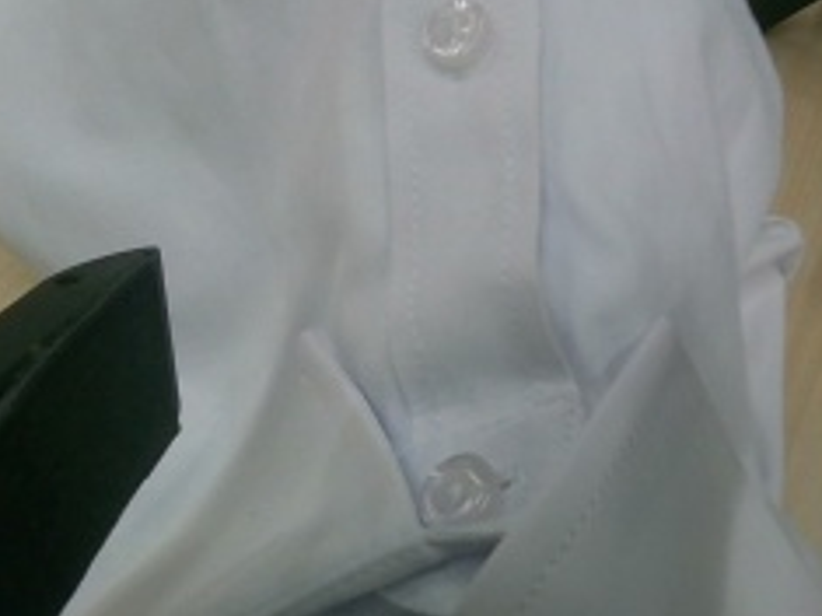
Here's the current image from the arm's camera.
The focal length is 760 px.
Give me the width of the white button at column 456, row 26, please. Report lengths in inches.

0.4

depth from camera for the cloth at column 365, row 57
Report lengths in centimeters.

12.2

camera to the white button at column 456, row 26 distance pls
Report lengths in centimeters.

11.6

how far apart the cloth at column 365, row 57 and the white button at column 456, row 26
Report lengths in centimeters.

1.6

